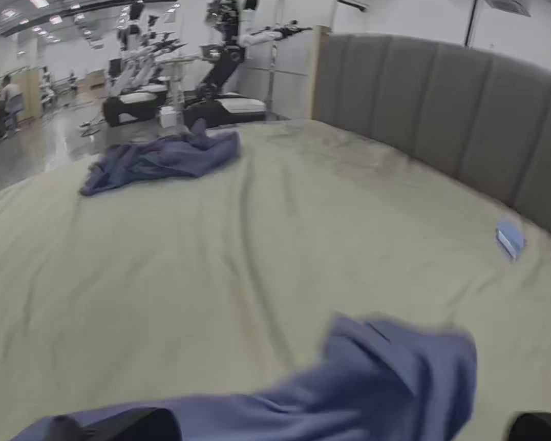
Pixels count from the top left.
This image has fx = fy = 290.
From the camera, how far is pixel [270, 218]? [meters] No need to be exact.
0.43
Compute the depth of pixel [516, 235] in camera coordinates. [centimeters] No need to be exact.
41
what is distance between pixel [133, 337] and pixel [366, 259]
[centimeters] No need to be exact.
28
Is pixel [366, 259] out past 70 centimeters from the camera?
No.
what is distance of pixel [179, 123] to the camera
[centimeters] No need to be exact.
323
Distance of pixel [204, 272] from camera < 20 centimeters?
No.
